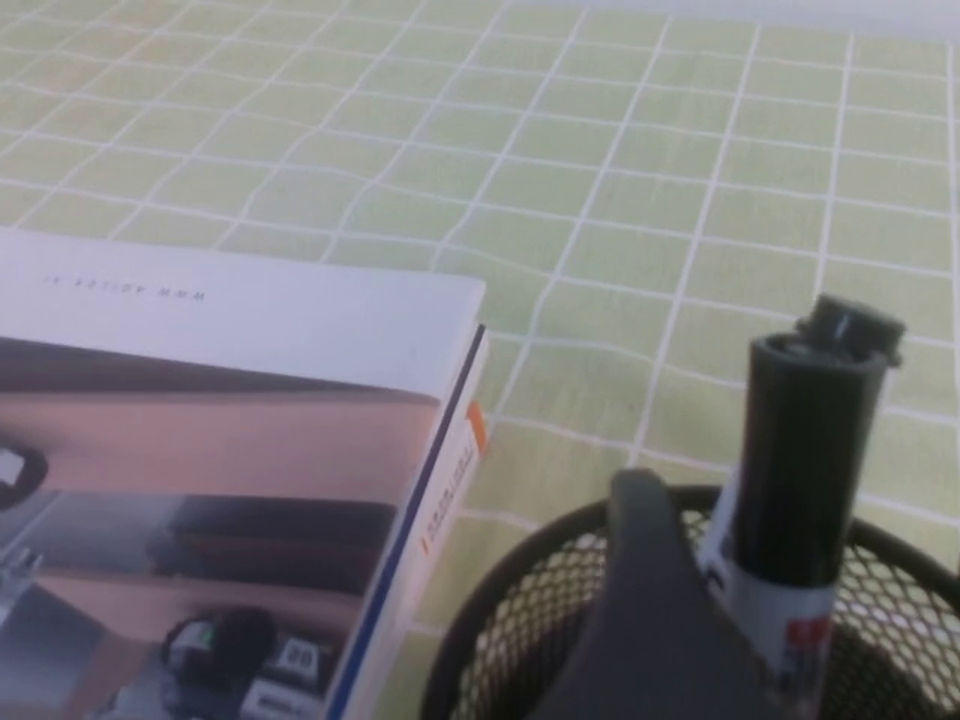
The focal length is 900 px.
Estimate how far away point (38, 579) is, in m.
0.19
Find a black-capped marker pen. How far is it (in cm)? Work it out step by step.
Location: (771, 561)
Edge pixels: (755, 648), (836, 298)
Apparent span = sqrt((836 - 755)^2 + (648 - 298)^2) = 359 px
Real span: about 5.4 cm
Distance = focal length * real span / apparent span = 900 * 5.4 / 359 = 13.5 cm
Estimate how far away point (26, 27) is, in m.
0.58
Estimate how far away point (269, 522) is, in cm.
19.7
